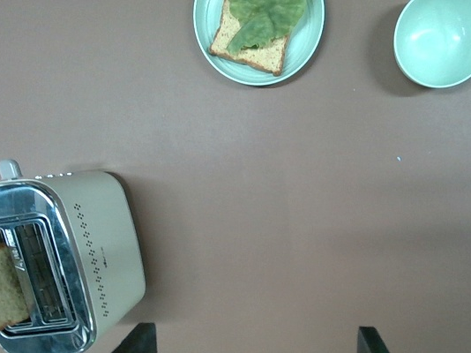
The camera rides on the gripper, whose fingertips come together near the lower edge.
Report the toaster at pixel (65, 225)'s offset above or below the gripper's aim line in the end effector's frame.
You'd move 25 mm up.
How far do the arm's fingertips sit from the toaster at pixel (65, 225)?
About 388 mm from the toaster.
